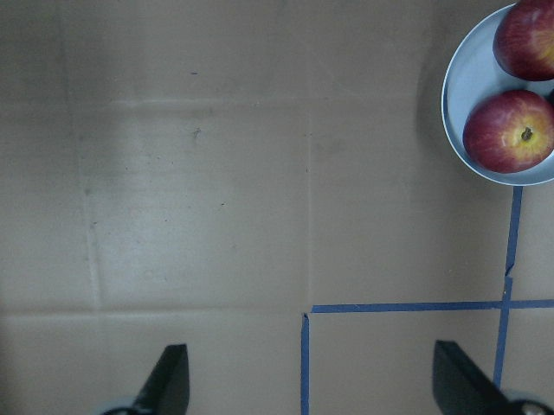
Question: In the camera's view, which way, left or right, should the apple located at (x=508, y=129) be pushed to move it away from the gripper?
Answer: Right.

Question: Which way should the wrist camera pan, right or left, to bring the apple to the middle of the image?
Answer: Right.

Question: Which half of the picture (right or left) would you mask so that the part of the plate located at (x=473, y=78) stays visible?
Answer: Left.

